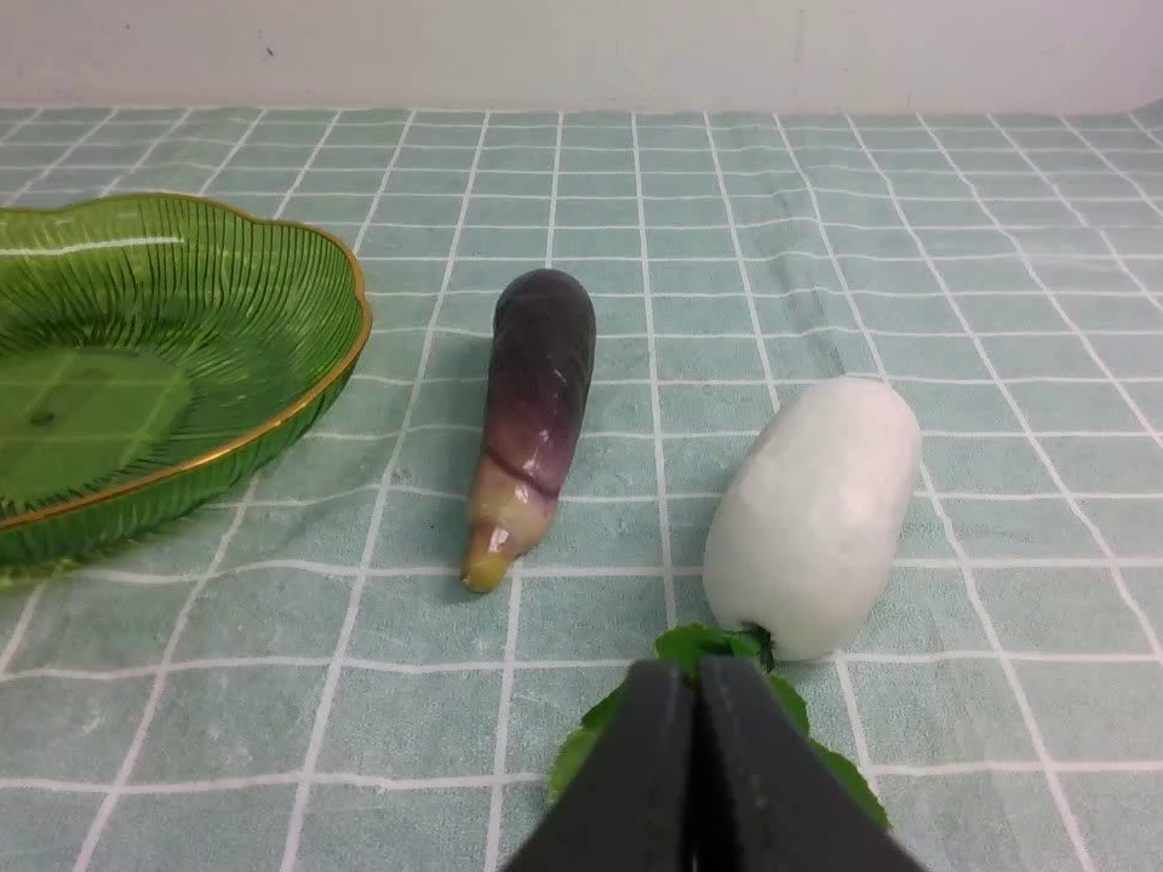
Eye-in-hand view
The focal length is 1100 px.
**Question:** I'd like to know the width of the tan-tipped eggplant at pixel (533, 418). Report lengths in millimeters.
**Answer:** 33 millimeters

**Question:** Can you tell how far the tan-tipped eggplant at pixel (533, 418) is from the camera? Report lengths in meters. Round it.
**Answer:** 0.37 meters

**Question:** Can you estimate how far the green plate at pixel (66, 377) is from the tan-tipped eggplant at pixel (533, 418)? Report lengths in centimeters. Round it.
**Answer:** 21 centimeters

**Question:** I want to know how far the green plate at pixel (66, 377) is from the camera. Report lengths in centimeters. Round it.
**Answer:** 44 centimeters

